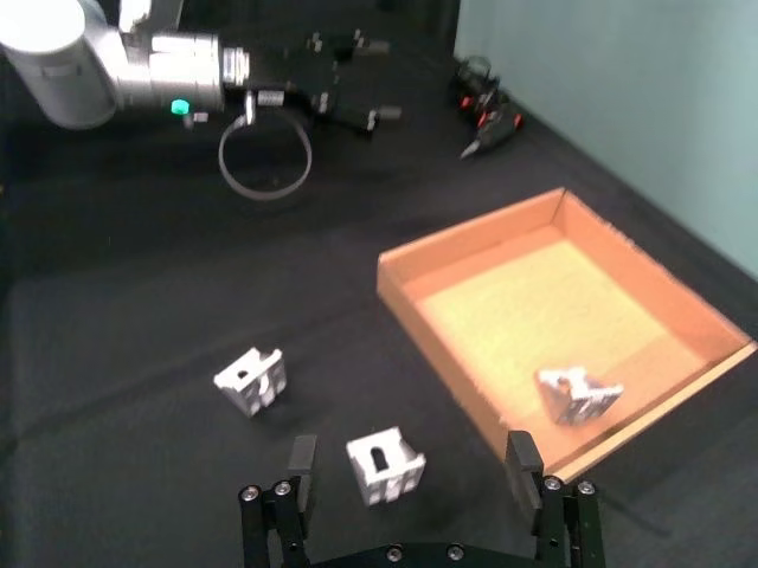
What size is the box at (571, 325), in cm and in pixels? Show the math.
Real span ≈ 20.2 cm
Edge pixels: (490, 214), (646, 426)
Span in the image = √((646 - 490)² + (426 - 214)²) = 263 px
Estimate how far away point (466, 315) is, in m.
0.380
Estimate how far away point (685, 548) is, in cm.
27.6
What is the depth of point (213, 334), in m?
0.353
